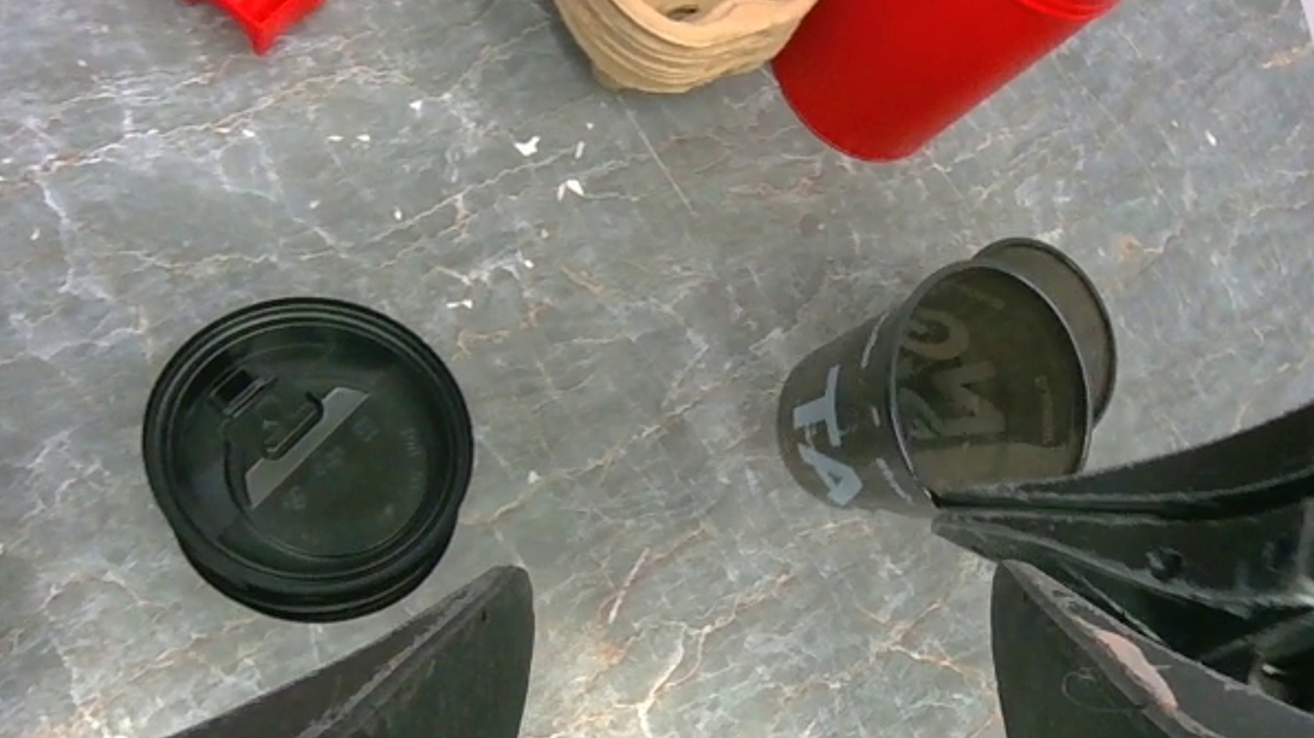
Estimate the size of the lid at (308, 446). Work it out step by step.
Real size ≈ 10.1 cm
Endpoints: (308, 300), (308, 620)
Size in pixels = 620 - 300 = 320 px
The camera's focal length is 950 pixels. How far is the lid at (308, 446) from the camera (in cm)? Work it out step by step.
Depth = focal length · real size / size in pixels = 950 · 10.1 / 320 = 30.0 cm
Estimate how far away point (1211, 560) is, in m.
0.216
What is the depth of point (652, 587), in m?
0.403
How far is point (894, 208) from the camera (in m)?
0.490
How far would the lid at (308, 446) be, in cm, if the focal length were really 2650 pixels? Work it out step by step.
Depth = focal length · real size / size in pixels = 2650 · 10.1 / 320 = 83.6 cm
